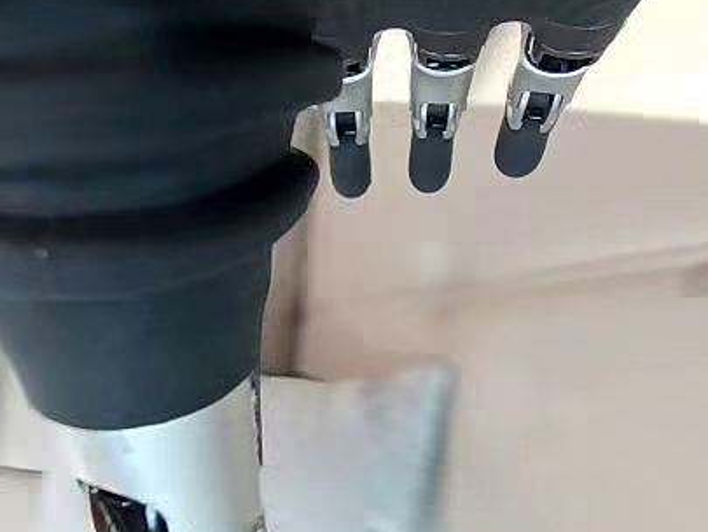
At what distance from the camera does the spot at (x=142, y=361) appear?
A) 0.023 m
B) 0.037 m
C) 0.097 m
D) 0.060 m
D
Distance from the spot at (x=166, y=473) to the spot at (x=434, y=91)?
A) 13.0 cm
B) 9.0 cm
A
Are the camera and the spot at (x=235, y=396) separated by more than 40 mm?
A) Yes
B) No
A
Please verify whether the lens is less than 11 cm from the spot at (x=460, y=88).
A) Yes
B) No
B
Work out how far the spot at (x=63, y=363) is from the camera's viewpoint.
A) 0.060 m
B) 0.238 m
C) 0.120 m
A
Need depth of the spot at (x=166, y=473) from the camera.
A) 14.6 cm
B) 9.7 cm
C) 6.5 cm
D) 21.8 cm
C
